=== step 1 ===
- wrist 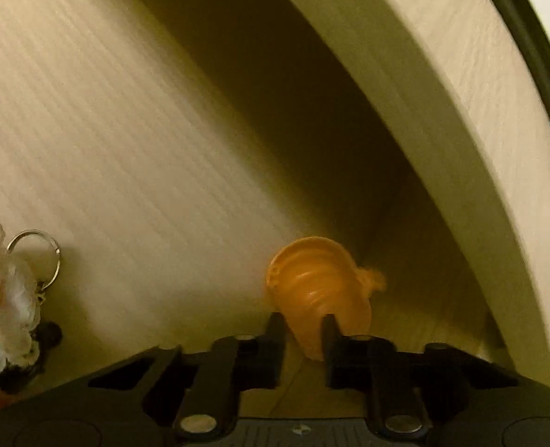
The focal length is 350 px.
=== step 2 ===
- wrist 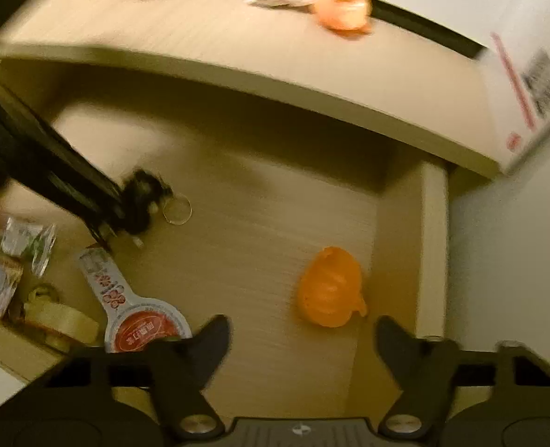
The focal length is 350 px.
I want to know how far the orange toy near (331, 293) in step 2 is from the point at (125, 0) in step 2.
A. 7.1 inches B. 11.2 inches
B
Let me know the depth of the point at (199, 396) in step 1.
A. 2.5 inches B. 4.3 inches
A
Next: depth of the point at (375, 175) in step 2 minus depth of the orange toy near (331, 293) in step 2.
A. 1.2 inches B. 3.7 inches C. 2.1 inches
B
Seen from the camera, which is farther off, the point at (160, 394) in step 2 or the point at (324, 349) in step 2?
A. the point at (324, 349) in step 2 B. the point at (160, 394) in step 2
A
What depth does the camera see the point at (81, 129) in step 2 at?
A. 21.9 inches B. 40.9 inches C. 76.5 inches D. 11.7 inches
D
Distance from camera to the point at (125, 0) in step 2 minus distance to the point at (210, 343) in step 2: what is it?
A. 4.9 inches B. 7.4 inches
A
